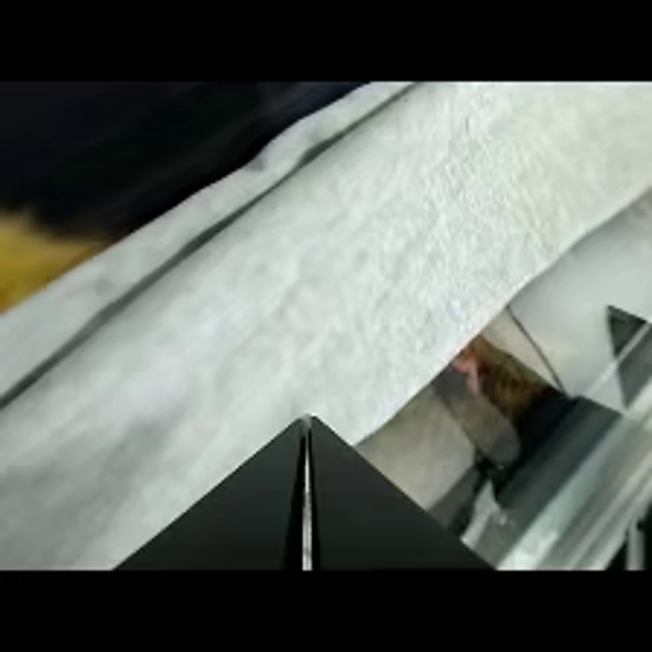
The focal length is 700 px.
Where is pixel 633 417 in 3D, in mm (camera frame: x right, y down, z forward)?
(250, 61, 530)

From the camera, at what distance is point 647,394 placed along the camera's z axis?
1.736 ft

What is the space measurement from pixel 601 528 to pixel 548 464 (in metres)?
0.116

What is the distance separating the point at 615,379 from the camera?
506 mm

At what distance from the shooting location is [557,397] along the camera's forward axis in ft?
1.491

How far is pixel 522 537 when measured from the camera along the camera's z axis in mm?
462

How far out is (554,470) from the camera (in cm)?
47.2

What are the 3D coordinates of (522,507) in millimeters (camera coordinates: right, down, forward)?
(143, 112, 458)

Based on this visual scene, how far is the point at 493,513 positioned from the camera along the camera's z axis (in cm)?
44.3

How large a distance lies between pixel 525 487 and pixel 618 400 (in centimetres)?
11.1

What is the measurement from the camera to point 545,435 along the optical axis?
46.1 cm

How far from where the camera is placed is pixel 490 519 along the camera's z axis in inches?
17.40

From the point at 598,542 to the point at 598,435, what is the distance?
0.324 feet

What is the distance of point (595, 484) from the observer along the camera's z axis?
0.530 m

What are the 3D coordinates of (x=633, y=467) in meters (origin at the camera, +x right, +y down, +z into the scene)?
(0.268, 0.106, 0.570)
